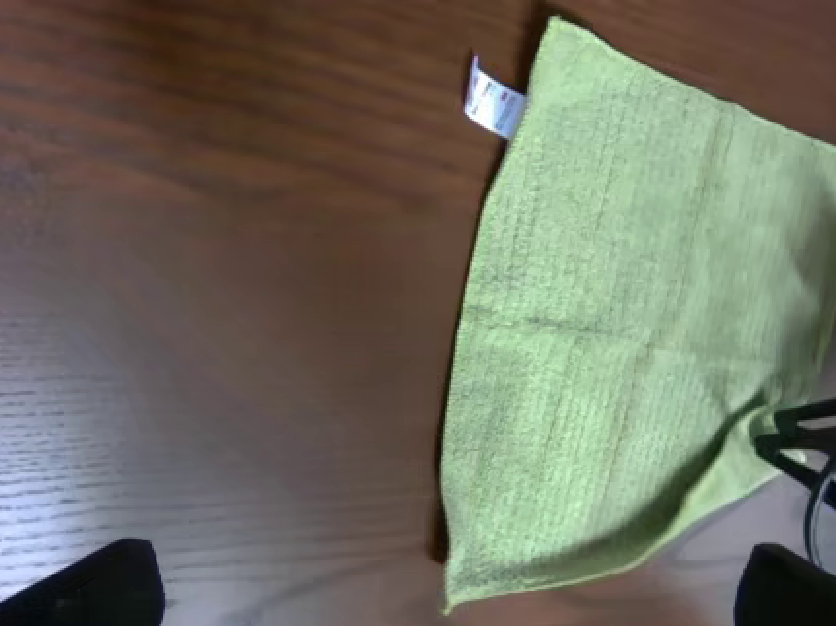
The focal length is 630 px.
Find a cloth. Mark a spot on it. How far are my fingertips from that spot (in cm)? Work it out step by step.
Where the fingertips would meet: at (435, 574), depth: about 9.5 cm
Cloth: at (677, 216), depth: about 37.7 cm
Forward = object depth - fingertip depth = 37.7 - 9.5 = 28.2 cm
Right of the fingertips: about 14.2 cm
Down from the fingertips: about -11.4 cm
Total distance = sqrt(forward^2 + right^2 + down^2) = sqrt(28.2^2 + 14.2^2 + (-11.4)^2) = 33.6 cm
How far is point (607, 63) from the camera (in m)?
0.33
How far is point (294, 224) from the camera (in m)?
0.28
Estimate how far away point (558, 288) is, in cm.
34.9
